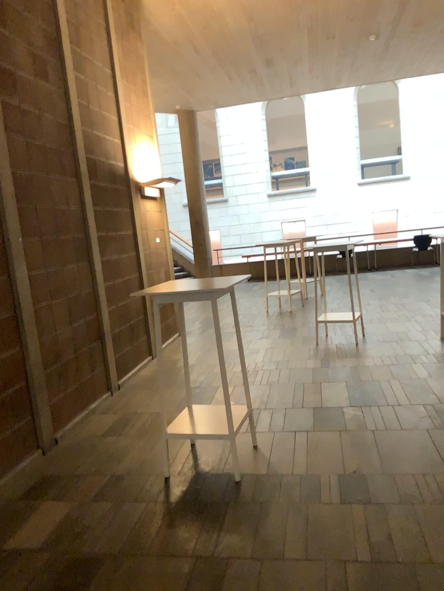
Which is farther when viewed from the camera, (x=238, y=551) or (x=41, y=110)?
(x=41, y=110)

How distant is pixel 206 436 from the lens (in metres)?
3.01

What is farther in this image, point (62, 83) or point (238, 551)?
point (62, 83)

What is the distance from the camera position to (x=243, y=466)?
3.07 meters

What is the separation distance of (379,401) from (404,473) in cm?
111

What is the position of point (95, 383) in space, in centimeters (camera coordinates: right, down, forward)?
(-118, 82, 449)

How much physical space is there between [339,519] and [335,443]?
0.85 meters

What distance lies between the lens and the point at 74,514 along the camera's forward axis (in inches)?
108

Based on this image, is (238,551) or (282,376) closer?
(238,551)

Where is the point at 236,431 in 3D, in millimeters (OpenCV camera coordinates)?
(79, 837, 2961)

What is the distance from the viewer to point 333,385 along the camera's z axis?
437 centimetres

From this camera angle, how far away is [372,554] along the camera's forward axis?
2.18 metres

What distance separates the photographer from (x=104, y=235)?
497 centimetres

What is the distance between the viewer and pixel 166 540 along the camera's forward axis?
242cm

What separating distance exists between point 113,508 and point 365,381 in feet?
8.34

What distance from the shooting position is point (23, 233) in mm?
3500

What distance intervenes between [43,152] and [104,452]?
94.3 inches

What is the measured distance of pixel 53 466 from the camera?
3.33 metres

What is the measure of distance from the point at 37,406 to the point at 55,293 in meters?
0.91

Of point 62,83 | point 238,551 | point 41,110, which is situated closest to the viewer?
point 238,551

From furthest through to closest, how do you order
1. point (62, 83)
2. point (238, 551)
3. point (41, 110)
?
point (62, 83) → point (41, 110) → point (238, 551)

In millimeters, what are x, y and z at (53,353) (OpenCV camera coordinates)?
(-1325, 465, 3814)

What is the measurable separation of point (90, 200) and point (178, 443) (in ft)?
8.53
